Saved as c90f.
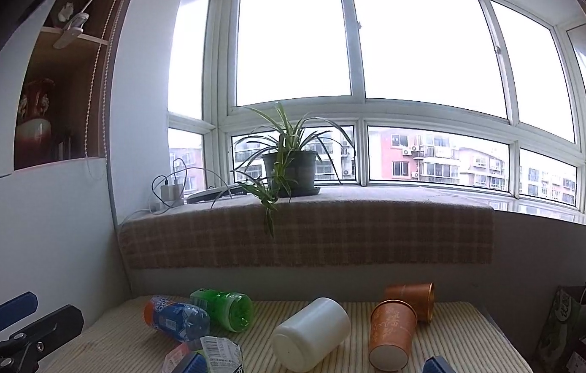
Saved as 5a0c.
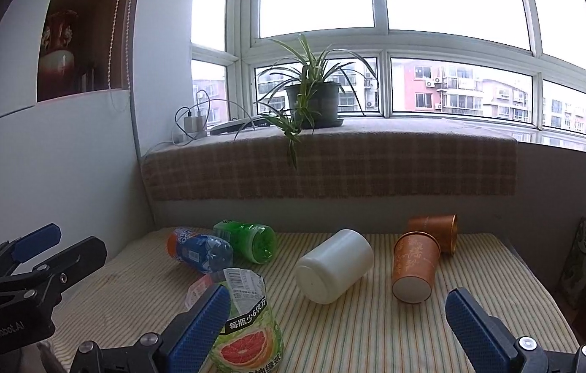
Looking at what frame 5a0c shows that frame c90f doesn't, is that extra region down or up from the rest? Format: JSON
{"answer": "down"}
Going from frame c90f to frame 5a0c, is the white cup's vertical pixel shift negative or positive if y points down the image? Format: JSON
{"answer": "negative"}
